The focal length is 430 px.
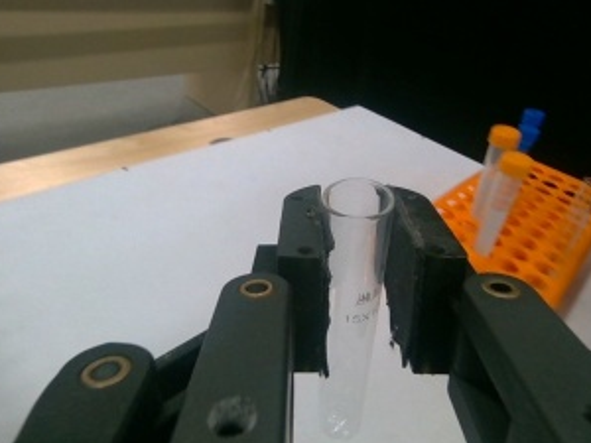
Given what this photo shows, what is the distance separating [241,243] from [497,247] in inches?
8.42

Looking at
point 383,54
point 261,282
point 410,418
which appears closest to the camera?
point 261,282

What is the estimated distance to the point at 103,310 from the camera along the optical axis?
0.985ft

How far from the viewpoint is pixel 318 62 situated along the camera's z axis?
148.4cm

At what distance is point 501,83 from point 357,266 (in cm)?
113.0

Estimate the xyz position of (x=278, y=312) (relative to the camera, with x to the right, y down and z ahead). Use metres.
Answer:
(-0.003, 0.014, 0.067)

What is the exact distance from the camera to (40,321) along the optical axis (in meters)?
0.286

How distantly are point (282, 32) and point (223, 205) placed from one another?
49.59 inches

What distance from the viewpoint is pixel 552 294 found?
0.303 metres

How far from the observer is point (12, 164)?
0.466 m

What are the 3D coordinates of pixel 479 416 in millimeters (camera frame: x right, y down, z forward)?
(29, 31, 67)

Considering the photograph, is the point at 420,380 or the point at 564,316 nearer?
the point at 420,380

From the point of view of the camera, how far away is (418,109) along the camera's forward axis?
50.11 inches

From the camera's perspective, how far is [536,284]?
31.6 centimetres

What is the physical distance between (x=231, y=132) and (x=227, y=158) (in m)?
0.110

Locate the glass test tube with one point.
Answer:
[351, 296]

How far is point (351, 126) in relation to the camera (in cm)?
61.4

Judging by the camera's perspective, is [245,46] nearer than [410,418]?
No
